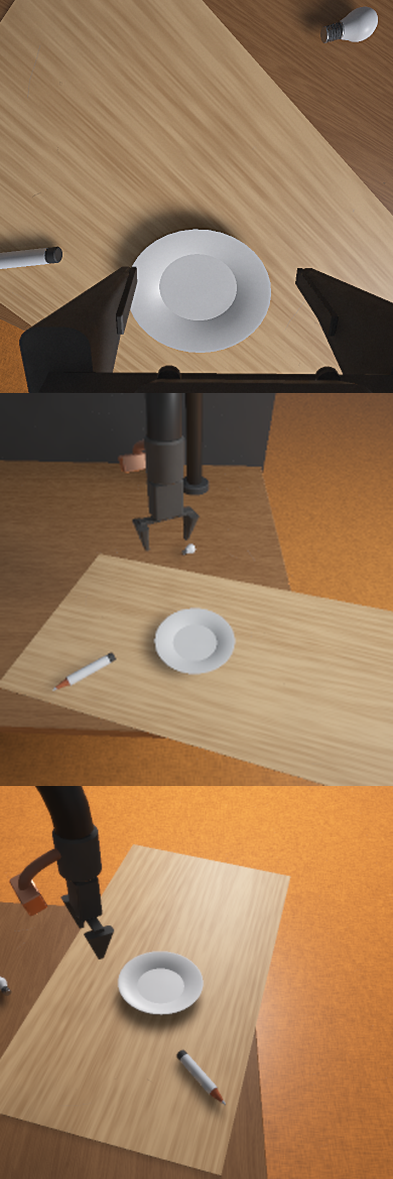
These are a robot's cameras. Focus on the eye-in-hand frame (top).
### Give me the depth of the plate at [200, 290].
About 29.0 centimeters from the camera.

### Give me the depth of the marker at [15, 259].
About 26.5 centimeters from the camera.

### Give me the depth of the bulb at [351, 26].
About 20.6 centimeters from the camera.

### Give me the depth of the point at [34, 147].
About 24.8 centimeters from the camera.

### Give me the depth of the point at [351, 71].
About 23.3 centimeters from the camera.

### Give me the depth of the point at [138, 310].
About 28.5 centimeters from the camera.

